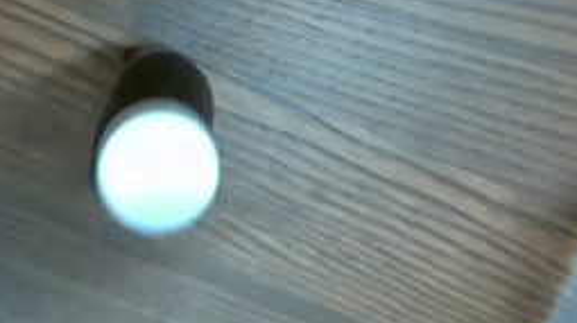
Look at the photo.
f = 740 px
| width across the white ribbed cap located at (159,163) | 2.9 centimetres |
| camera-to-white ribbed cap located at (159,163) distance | 17.4 centimetres |
